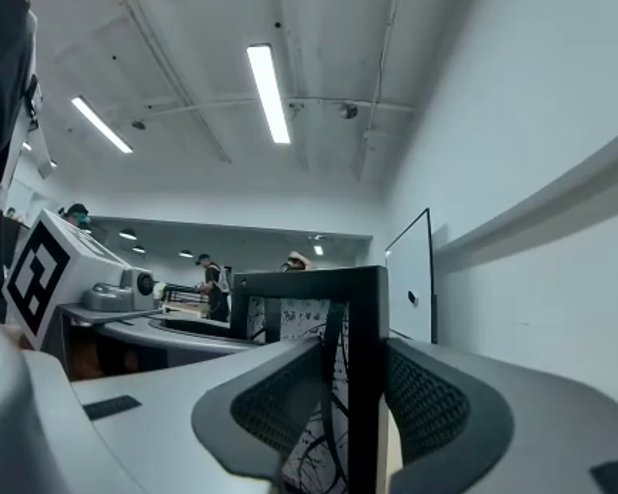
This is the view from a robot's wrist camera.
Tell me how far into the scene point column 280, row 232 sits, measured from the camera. The depth is 3776 mm.
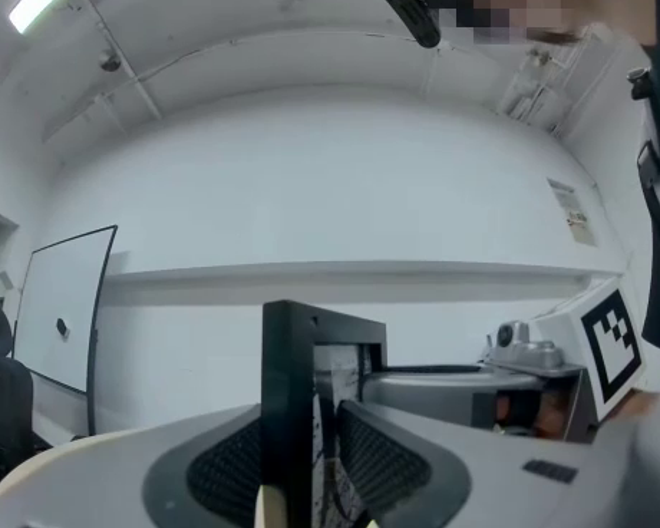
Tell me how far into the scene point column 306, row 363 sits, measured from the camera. The depth is 93 mm.
